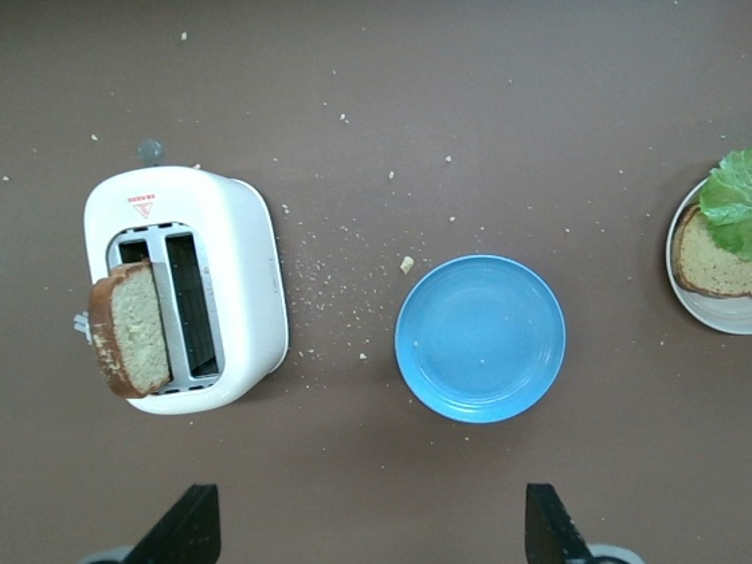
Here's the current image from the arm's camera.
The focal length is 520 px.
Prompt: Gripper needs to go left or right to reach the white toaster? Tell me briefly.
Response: Pretty sure it's left.

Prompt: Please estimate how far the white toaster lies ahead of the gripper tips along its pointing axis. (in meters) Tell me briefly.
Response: That'd be 0.30 m.

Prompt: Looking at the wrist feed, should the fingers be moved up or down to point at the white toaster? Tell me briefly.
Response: Up, in its own frame.

